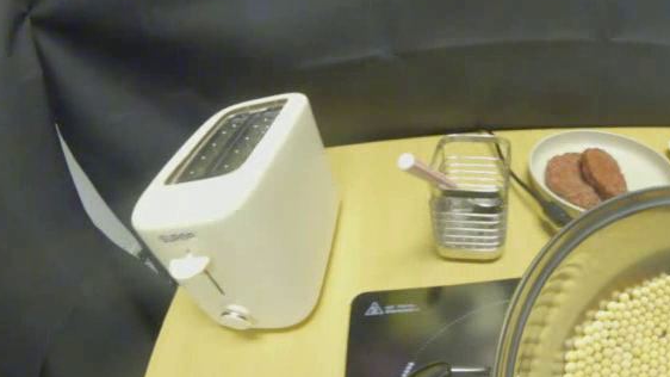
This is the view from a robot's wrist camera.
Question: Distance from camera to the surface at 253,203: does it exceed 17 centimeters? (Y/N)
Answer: Y

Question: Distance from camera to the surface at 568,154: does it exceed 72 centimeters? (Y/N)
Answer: N

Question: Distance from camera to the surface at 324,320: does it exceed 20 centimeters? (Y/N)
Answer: Y

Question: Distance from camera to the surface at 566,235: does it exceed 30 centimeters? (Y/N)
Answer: N

